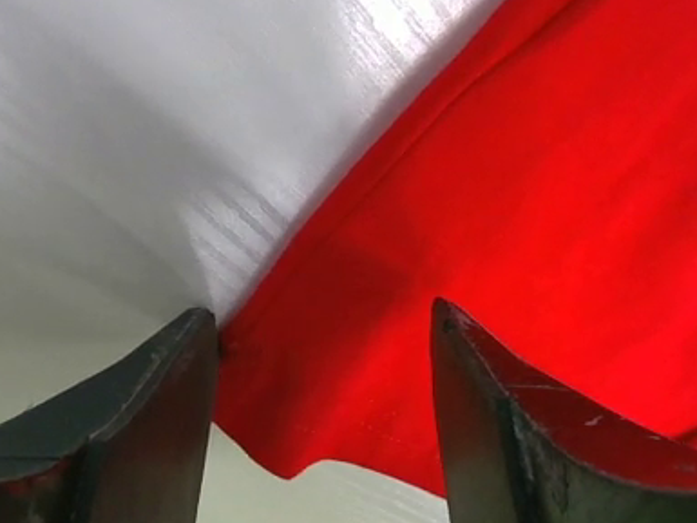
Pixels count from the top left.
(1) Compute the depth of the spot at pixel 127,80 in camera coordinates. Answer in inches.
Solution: roughly 4.4 inches
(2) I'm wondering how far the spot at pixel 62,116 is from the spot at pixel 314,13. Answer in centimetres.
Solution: roughly 4.4 centimetres
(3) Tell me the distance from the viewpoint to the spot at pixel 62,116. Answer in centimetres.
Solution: roughly 11.2 centimetres
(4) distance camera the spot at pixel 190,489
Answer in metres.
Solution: roughly 0.120 metres
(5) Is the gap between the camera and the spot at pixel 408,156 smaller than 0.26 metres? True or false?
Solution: true
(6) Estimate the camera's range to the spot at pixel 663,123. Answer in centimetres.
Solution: roughly 14.4 centimetres
